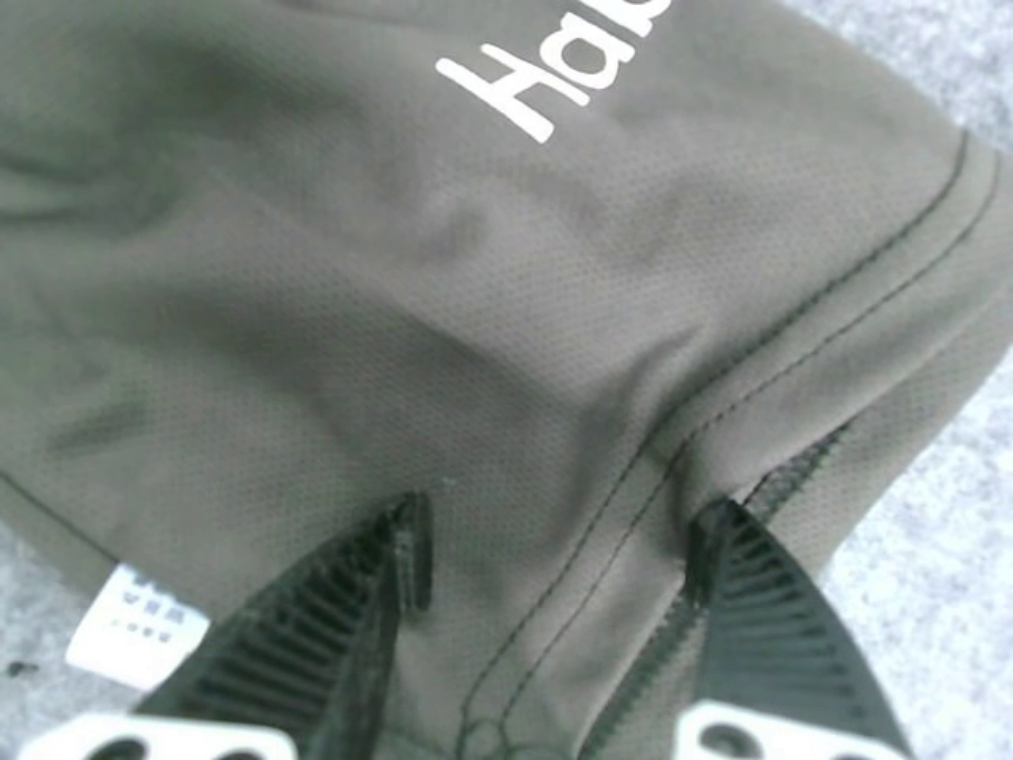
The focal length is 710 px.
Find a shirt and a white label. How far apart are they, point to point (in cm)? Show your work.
Shirt: pixel (396, 285), depth ≈ 13.2 cm
White label: pixel (135, 615), depth ≈ 13.6 cm
Gap across the image ≈ 8.0 cm
Depth gap = 13.6 − 13.2 = 0.4 cm
Total distance = √(gap across the image² + depth gap²) = √(8.0² + 0.4²) = 8.0 cm
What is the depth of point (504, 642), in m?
0.137
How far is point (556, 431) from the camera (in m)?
0.136
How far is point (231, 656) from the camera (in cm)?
10.0
